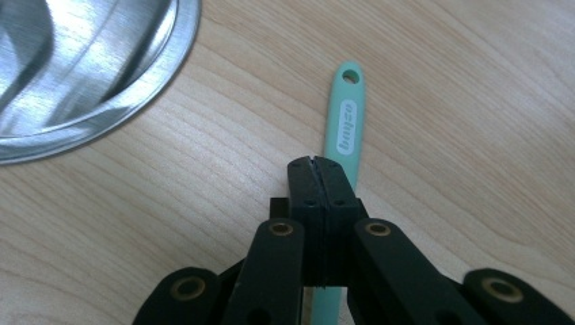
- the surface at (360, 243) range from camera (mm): 66
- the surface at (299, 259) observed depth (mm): 59
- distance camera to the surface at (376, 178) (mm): 123
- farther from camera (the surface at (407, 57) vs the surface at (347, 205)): surface at (407, 57)
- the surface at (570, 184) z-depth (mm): 132
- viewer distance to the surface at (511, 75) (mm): 146
